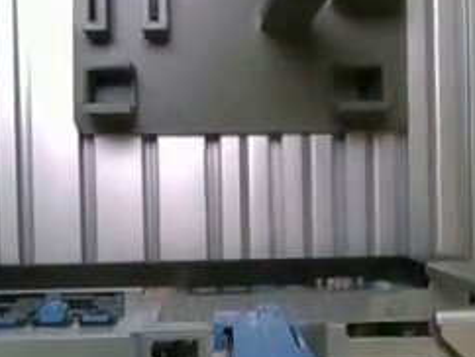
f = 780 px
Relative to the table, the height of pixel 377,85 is 35 mm.
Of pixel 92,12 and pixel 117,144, pixel 117,144 is lower.
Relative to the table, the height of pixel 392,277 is 19 mm.
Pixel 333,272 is 18 mm above the table.
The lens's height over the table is 485 mm.
